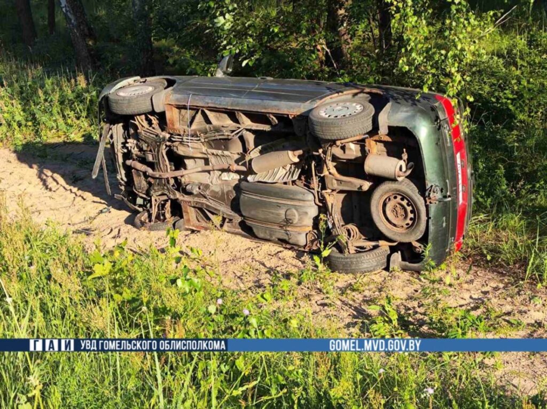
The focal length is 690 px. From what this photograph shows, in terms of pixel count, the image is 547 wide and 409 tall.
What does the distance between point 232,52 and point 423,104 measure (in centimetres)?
334

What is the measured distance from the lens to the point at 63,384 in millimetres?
4246

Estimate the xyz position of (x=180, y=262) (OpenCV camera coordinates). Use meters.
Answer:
(-0.91, 0.58, 6.77)

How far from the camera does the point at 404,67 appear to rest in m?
7.00

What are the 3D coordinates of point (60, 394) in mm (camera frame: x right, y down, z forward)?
(-1274, 1137, 4094)

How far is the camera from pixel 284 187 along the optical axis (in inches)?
267

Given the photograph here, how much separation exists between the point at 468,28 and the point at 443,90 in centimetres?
134

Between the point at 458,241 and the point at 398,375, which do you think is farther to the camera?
the point at 458,241

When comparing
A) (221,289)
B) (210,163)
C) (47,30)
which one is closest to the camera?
(221,289)

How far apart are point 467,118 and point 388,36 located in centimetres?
185

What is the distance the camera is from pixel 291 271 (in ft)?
21.8

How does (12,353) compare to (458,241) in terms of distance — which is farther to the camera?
(458,241)

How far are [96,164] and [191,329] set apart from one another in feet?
11.5

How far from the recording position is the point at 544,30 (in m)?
10.4

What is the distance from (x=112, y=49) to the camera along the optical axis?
14.4 metres

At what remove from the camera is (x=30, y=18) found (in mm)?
17797

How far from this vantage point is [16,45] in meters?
18.0

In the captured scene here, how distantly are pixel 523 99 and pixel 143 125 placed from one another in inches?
189

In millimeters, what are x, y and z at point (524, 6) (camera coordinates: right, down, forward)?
(4019, -3173, 10969)

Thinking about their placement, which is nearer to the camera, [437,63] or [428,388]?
[428,388]

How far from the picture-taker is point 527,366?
16.2ft

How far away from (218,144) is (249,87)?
69 cm

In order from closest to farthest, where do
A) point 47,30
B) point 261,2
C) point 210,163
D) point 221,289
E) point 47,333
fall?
1. point 47,333
2. point 221,289
3. point 210,163
4. point 261,2
5. point 47,30
